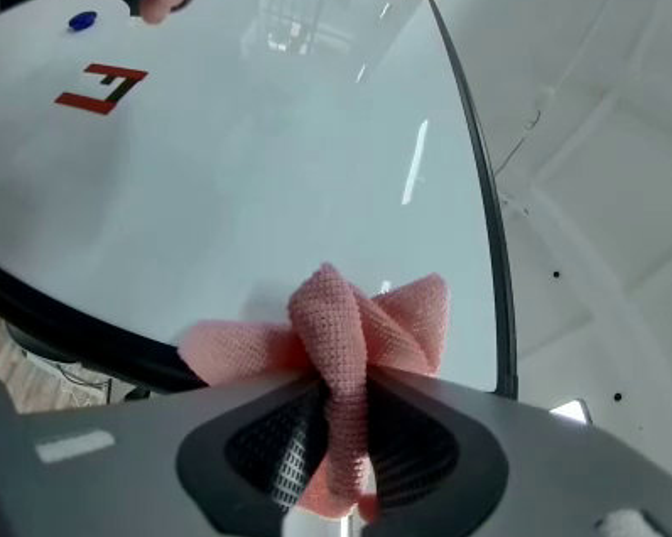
As seen in the photo, which lies farther from the camera: the spot at (130, 235) or the spot at (286, 110)?

The spot at (286, 110)

the spot at (211, 205) further than 20 centimeters from cam

No

Report the depth value at the spot at (406, 255).

About 15.0 centimeters

What's the distance from my viewpoint to the spot at (232, 318)?

About 11.1 centimeters

how far is it the spot at (232, 318) to the spot at (406, 255)

About 10.2 centimeters

What's the distance between the spot at (286, 110) and the spot at (211, 205)?

About 8.9 centimeters

Estimate depth: the spot at (228, 130).

About 13.7 centimeters

how far away is the spot at (529, 215) from the camera in this shot

About 213.0 centimeters

